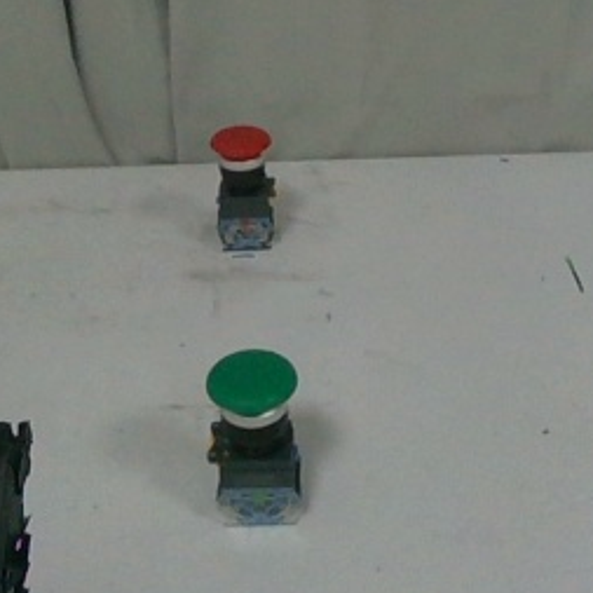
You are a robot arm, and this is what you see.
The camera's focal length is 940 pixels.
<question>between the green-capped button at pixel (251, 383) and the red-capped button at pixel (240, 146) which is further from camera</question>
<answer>the red-capped button</answer>
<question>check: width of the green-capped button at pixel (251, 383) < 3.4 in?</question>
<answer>yes</answer>
